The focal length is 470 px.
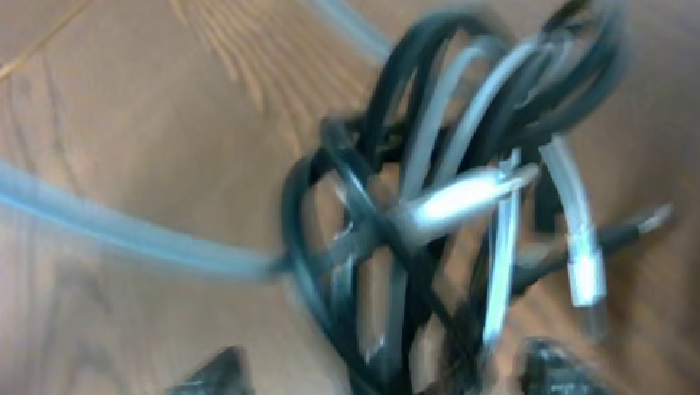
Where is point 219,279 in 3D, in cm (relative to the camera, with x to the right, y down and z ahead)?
(-8.8, 5.6, 31.8)

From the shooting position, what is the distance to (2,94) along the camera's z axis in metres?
0.708

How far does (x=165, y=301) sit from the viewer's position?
33.2 cm

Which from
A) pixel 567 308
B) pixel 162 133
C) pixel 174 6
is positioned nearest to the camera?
pixel 567 308

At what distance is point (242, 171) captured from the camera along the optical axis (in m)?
0.366

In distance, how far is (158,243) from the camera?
1.210ft

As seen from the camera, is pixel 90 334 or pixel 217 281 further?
pixel 90 334

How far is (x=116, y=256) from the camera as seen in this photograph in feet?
1.262

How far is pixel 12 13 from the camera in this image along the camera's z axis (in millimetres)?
705

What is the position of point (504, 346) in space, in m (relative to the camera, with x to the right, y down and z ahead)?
(0.072, 0.069, 0.212)

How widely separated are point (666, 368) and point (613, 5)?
0.217 metres

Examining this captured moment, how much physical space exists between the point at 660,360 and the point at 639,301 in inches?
1.01

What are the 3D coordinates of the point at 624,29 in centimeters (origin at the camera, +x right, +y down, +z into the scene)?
(16.1, -9.8, 27.1)

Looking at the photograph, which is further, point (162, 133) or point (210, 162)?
point (162, 133)

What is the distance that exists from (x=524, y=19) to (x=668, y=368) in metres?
0.230

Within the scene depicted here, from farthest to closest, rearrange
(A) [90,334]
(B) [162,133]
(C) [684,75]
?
1. (B) [162,133]
2. (A) [90,334]
3. (C) [684,75]

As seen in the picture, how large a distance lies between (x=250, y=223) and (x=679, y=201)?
9.99 inches

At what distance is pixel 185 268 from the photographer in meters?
0.339

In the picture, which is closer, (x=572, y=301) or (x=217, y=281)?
(x=572, y=301)

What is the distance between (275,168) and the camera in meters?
0.350

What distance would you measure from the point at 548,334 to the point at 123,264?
318mm

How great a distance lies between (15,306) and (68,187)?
0.401ft

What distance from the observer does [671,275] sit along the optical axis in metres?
0.195
